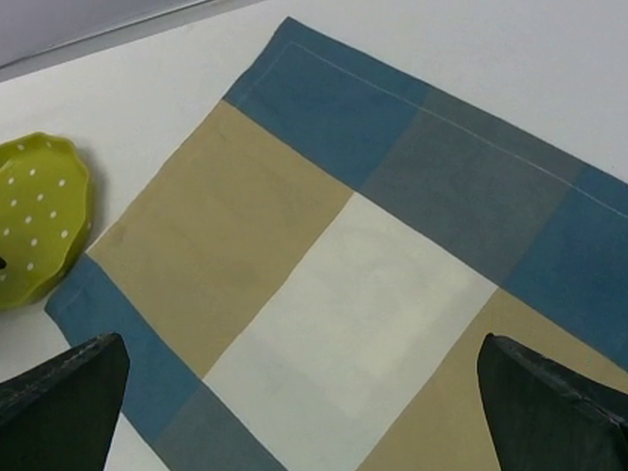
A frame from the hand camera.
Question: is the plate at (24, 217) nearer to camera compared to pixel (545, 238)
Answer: no

